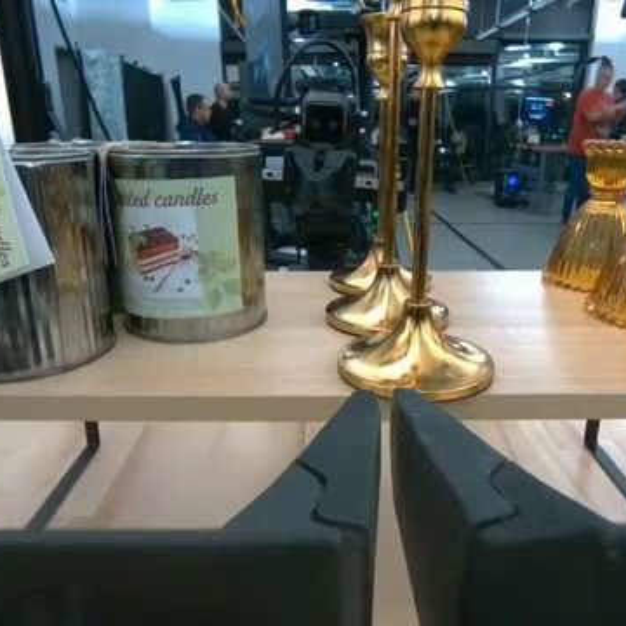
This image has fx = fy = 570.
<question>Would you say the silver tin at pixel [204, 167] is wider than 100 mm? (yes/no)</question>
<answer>No</answer>
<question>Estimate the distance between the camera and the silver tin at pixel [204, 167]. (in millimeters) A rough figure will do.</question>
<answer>256 mm</answer>
